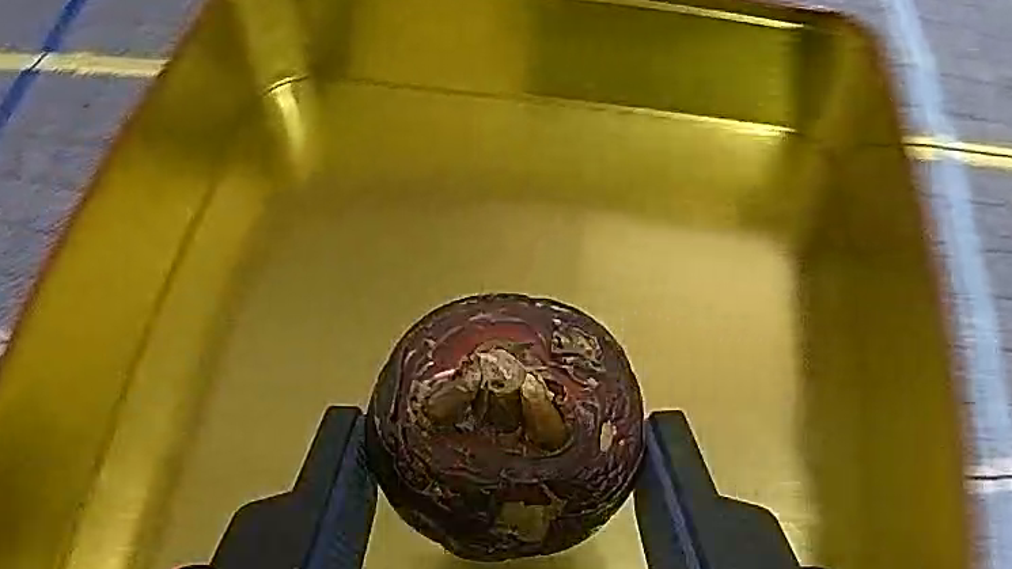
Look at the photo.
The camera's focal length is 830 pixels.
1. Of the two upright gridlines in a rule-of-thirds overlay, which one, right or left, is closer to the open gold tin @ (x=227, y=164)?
left
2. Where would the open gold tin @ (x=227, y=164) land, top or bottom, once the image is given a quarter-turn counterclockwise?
bottom
